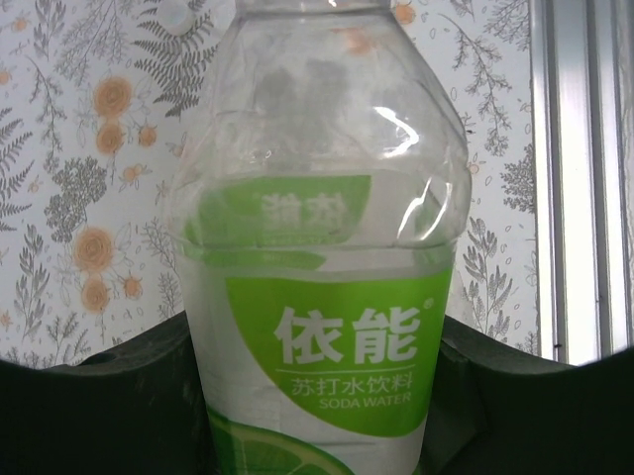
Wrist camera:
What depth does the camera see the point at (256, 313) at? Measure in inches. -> 2.7 inches.
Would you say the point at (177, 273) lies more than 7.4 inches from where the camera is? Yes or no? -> Yes.
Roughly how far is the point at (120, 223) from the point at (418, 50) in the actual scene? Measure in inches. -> 11.9 inches.
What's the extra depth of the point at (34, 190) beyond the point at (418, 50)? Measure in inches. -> 2.0 inches.
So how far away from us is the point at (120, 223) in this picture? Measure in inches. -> 13.9 inches.
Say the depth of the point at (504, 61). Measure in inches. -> 12.2 inches.
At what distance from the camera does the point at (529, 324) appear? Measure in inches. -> 11.4 inches.
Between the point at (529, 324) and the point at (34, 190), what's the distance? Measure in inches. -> 17.9 inches.
